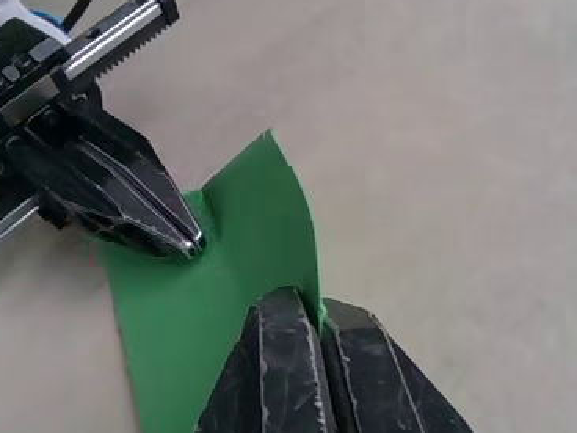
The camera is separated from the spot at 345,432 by six centimetres.
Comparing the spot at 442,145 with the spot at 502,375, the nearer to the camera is the spot at 502,375.
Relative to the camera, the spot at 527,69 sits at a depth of eighteen centimetres.
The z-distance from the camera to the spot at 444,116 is eighteen centimetres.
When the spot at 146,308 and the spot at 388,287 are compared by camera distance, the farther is the spot at 146,308.
